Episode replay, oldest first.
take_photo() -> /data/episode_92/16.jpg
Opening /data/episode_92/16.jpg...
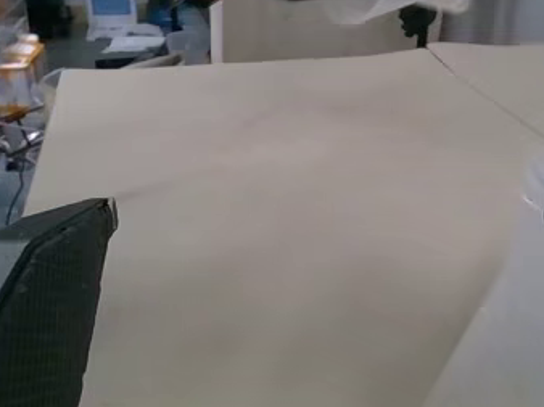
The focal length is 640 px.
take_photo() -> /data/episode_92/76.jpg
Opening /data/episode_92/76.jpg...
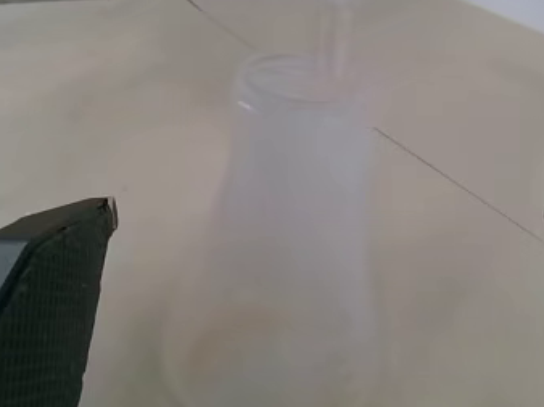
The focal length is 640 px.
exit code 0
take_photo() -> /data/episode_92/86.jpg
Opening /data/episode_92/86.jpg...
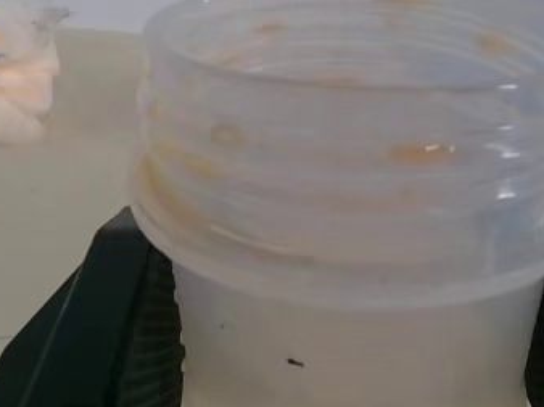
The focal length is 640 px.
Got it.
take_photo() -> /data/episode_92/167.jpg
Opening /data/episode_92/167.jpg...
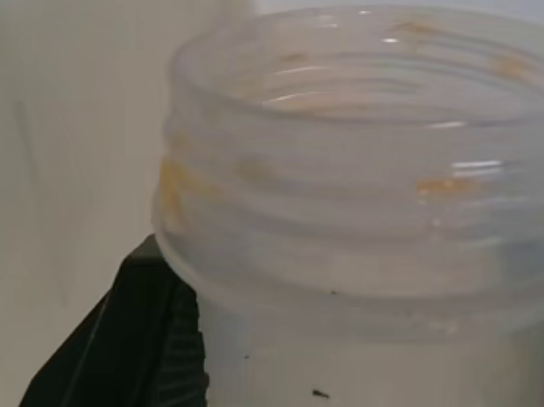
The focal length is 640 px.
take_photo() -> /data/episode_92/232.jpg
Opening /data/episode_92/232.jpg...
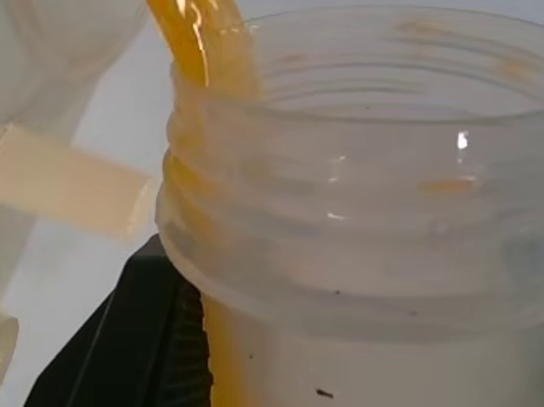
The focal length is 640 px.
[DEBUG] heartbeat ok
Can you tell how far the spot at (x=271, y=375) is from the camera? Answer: Its depth is about 76 millimeters.
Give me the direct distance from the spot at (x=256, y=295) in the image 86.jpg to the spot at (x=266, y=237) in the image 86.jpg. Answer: About 6 millimeters apart.
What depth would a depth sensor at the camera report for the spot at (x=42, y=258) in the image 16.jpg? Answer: Close to 76 millimeters.
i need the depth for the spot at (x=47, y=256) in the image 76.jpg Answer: I'd say 77 millimeters.
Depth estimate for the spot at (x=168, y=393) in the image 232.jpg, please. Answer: Approximately 65 millimeters.
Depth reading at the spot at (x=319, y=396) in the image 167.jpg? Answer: 73 millimeters or so.
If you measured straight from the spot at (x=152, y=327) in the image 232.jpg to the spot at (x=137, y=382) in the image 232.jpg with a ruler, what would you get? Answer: They're about 7 millimeters apart.
